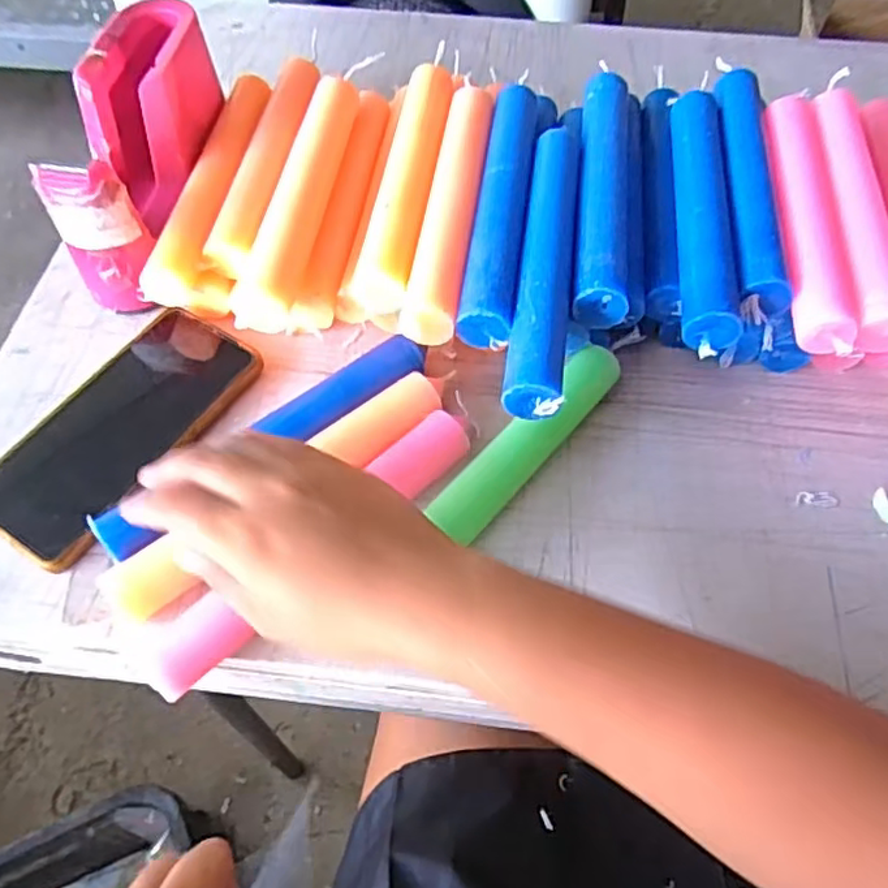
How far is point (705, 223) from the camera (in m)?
0.417
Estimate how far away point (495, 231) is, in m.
0.419
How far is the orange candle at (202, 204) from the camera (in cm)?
48.1
